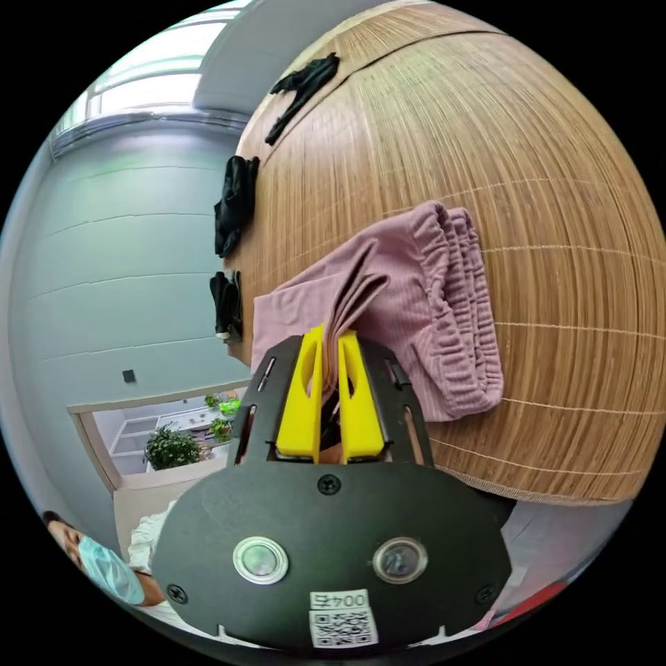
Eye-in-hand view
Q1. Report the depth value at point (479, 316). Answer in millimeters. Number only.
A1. 139

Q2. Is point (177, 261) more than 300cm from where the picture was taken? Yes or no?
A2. no

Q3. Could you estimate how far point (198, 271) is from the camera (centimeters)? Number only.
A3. 134.2

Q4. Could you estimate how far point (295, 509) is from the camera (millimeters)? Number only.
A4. 38

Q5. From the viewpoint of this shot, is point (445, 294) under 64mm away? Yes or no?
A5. no

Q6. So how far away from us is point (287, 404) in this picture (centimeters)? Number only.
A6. 7.4

